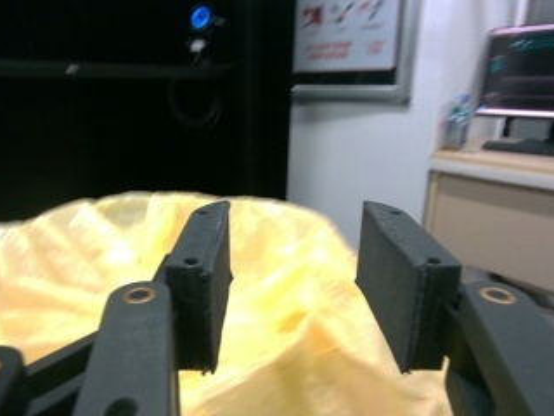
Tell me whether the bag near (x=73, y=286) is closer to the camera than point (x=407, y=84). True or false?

true

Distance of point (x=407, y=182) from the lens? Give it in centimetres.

approx. 152.5 centimetres

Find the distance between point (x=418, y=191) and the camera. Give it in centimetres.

approx. 150.4 centimetres

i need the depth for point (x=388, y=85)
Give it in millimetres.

approx. 1469 millimetres

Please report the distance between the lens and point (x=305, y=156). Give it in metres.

approx. 1.854 metres

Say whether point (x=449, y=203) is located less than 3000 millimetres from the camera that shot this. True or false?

true

